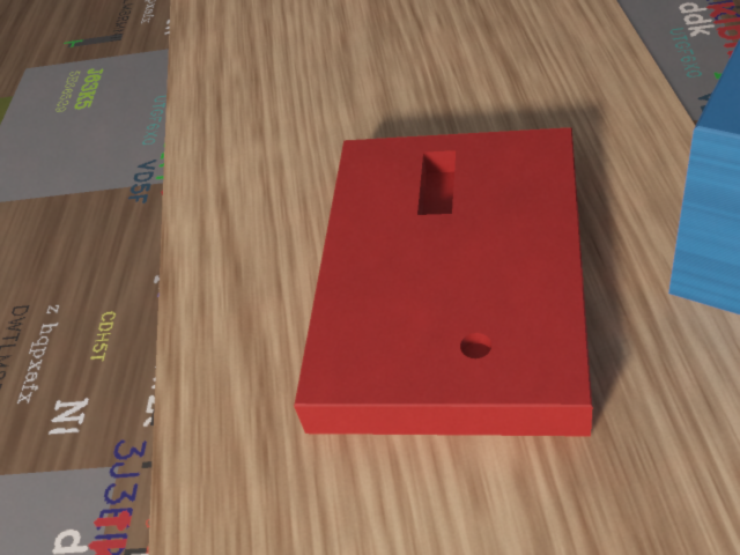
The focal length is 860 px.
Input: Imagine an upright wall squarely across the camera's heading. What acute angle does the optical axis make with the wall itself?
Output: 42 deg
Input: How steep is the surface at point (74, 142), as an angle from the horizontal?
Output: 0 deg
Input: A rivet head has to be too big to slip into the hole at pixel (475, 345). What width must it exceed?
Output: 0.9 cm
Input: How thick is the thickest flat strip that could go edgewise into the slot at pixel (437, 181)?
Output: 1.1 cm
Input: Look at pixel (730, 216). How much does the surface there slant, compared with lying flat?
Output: 90 deg
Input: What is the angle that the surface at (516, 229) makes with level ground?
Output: 0 deg
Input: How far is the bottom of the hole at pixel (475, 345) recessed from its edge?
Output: 0.5 cm
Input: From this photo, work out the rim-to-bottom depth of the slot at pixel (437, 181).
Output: 1.0 cm
